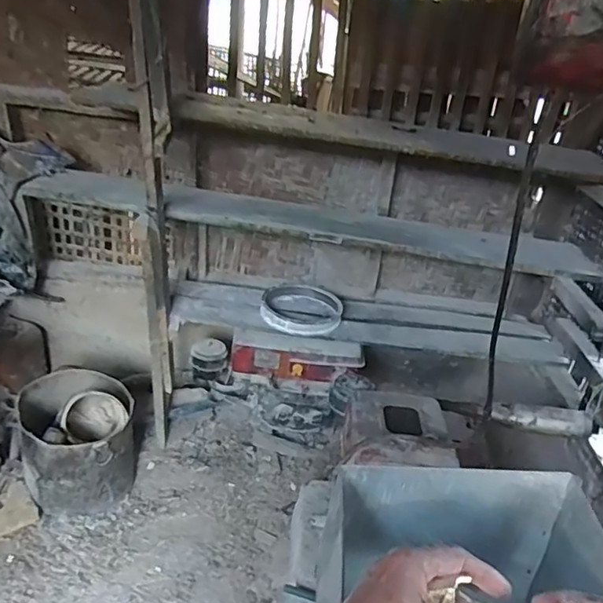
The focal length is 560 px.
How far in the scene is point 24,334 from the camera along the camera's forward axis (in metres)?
2.054

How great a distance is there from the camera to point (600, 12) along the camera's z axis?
0.506 metres

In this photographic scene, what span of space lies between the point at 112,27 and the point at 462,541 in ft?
5.402

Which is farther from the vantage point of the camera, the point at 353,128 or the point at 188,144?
the point at 188,144

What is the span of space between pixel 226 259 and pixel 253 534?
99.3 centimetres

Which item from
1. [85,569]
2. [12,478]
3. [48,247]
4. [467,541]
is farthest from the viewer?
[48,247]

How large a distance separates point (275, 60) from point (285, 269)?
72.5cm

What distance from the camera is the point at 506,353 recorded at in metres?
1.830

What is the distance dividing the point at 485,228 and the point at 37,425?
163.6 cm

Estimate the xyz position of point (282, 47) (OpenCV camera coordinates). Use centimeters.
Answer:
(-5.3, -74.6, 171.6)

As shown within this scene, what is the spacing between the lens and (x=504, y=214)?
2.002 metres

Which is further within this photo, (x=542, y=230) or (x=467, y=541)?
(x=542, y=230)

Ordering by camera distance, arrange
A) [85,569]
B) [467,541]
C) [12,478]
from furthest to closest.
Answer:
[12,478] → [85,569] → [467,541]

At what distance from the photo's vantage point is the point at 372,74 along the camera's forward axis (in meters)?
1.780

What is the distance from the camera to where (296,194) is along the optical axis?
6.575ft

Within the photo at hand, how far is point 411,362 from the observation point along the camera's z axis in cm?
222.3

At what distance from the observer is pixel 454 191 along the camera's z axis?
194.5cm

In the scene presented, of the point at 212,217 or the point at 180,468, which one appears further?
the point at 180,468

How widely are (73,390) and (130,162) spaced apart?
30.32 inches

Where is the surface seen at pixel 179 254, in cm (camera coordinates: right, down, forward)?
(-44.5, -16.7, 209.5)

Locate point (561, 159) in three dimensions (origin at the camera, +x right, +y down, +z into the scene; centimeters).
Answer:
(81.2, -43.9, 173.4)

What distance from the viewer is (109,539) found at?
1.667 m

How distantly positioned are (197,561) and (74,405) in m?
0.598
